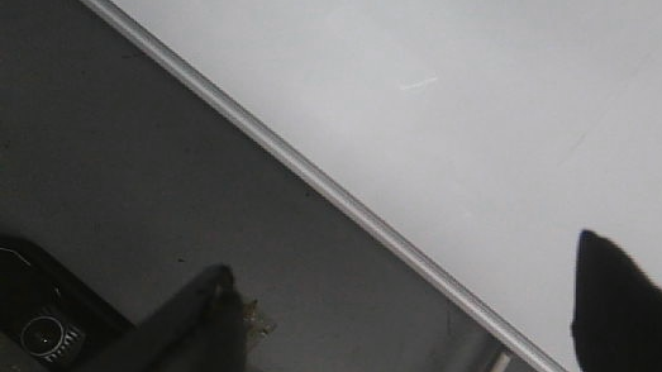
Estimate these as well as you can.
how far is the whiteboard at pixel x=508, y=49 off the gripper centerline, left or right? Right 56 millimetres.
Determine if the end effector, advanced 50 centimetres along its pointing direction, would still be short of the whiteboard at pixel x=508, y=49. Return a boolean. False
